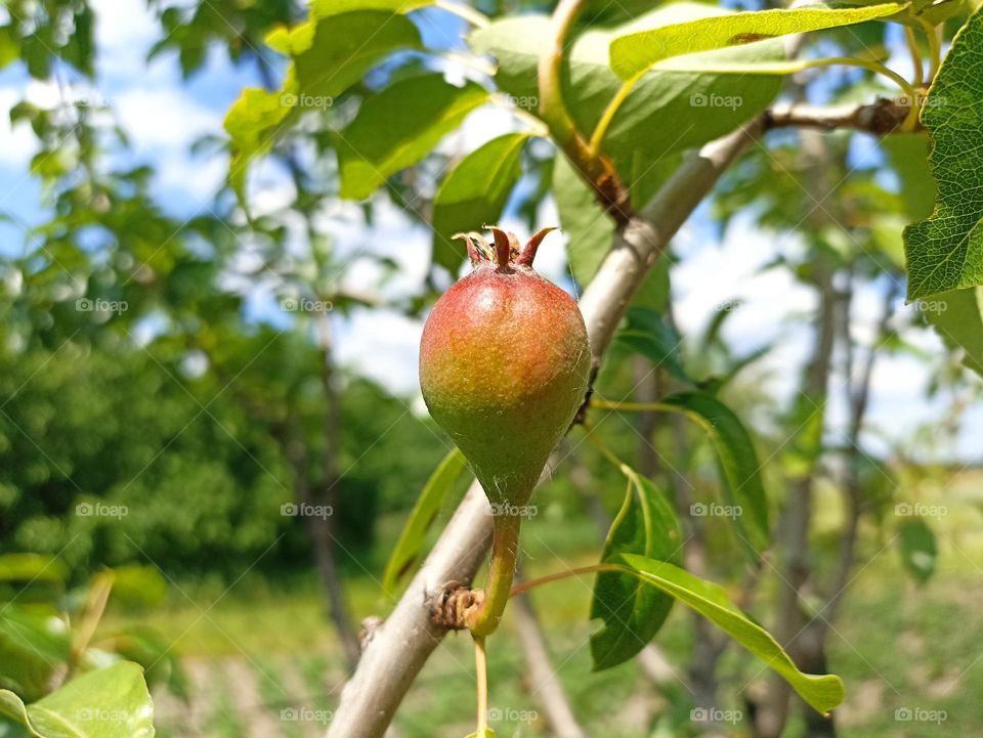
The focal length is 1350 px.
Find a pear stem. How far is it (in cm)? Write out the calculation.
Location: (498, 575)
Endpoints: (482, 637), (513, 514)
Apparent size = √((513 − 482)² + (637 − 514)²) = 127 px
Actual size ≈ 1.8 cm
Depth = focal length × actual size / apparent size = 1350 × 1.8 / 127 = 19.1 cm
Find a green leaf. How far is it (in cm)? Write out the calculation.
Location: (738, 627)
Endpoints: (626, 554), (839, 703)
Apparent size = √((839 − 626)² + (703 − 554)²) = 260 px
Actual size ≈ 4.1 cm
Depth = focal length × actual size / apparent size = 1350 × 4.1 / 260 = 21.3 cm
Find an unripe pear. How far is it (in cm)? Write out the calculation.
Location: (504, 365)
Endpoints: (500, 230), (506, 513)
Apparent size = √((506 − 500)² + (513 − 230)²) = 283 px
Actual size ≈ 3.9 cm
Depth = focal length × actual size / apparent size = 1350 × 3.9 / 283 = 18.6 cm
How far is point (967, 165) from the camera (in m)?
0.202
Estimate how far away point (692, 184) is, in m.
0.252
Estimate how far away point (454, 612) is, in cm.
20.6
